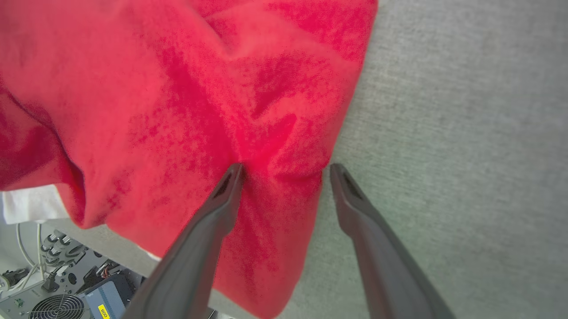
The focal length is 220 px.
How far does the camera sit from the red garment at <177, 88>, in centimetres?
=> Around 11.9 cm.
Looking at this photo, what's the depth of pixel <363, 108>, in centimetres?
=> Around 10.5 cm.
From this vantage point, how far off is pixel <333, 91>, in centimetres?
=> Around 10.0 cm.
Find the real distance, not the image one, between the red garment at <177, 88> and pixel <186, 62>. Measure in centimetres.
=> Around 1.5 cm.
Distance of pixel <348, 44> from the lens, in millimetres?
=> Around 100 mm.
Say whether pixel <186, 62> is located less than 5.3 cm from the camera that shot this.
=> No.
